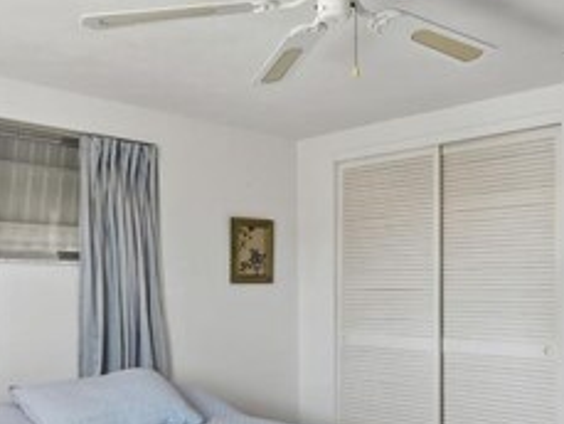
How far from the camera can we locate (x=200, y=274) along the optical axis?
13.8 feet

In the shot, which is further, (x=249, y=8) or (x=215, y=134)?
(x=215, y=134)

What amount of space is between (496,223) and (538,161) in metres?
0.39

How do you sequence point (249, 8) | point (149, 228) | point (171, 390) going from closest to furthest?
point (249, 8) → point (171, 390) → point (149, 228)

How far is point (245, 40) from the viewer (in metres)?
2.94

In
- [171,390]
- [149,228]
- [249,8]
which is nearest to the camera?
[249,8]

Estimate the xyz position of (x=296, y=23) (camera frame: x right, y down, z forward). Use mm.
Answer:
(66, -683, 2776)

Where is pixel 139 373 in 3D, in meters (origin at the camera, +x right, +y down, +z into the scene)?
(-0.66, 0.77, 3.42)

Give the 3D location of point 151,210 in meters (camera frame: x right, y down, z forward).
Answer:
(-0.69, 0.01, 4.00)

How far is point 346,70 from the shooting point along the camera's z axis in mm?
3321

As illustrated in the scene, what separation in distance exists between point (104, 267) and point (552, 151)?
2.32 meters

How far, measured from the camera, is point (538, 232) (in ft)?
11.8

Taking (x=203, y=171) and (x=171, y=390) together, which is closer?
(x=171, y=390)

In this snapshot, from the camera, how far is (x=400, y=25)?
2.76m

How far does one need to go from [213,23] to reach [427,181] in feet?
5.92

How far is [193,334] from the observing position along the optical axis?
13.5 ft

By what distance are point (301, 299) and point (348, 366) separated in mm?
562

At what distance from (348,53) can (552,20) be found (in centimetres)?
83

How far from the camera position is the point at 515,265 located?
3667mm

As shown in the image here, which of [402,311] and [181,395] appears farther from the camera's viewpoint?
[402,311]

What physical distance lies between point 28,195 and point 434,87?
203 cm

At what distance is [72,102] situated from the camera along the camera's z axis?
12.4 feet

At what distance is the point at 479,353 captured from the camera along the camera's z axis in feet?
12.5
